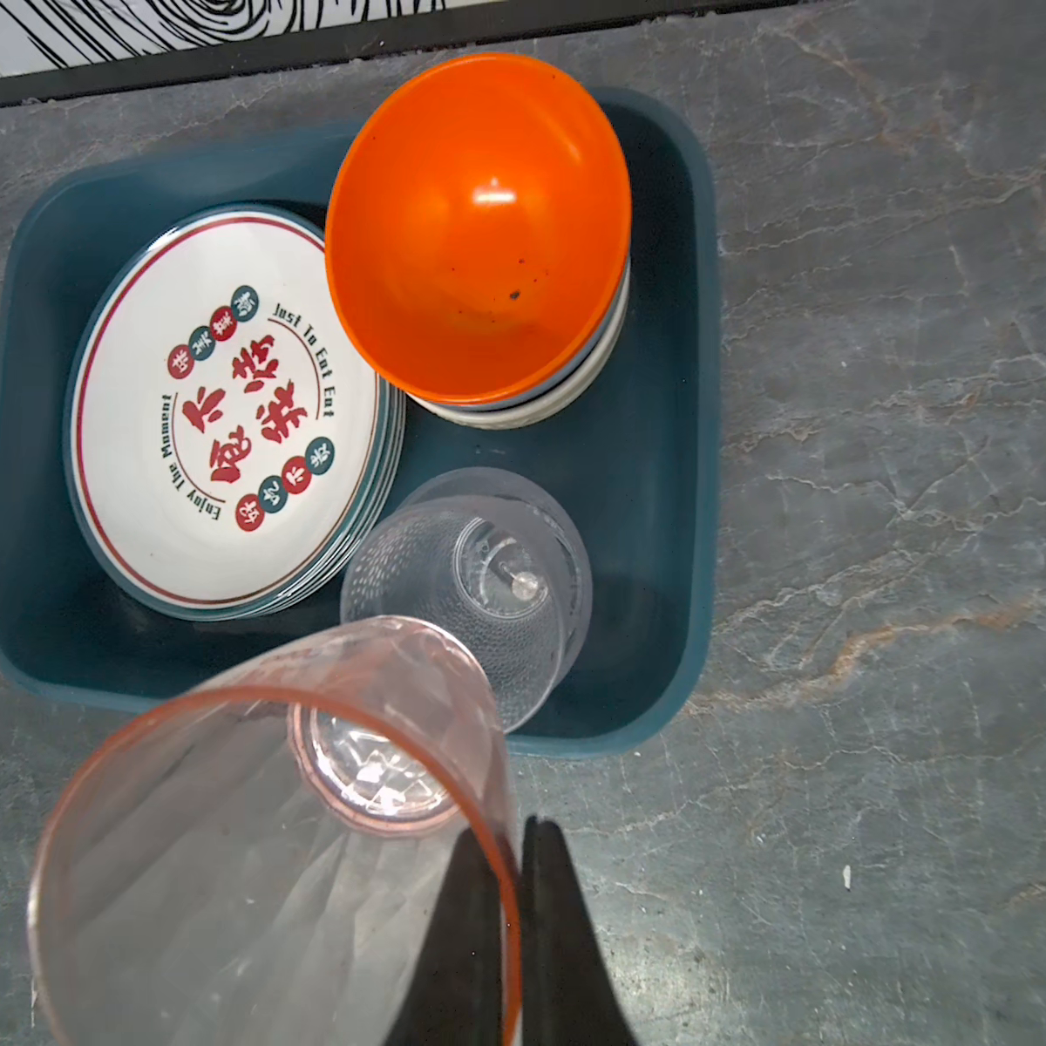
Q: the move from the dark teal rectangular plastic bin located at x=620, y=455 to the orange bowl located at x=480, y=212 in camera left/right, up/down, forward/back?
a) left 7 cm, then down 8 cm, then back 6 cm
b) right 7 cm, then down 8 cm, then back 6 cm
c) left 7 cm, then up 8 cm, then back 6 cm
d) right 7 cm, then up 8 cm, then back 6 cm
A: c
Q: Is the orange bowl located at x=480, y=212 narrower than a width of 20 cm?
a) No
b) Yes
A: b
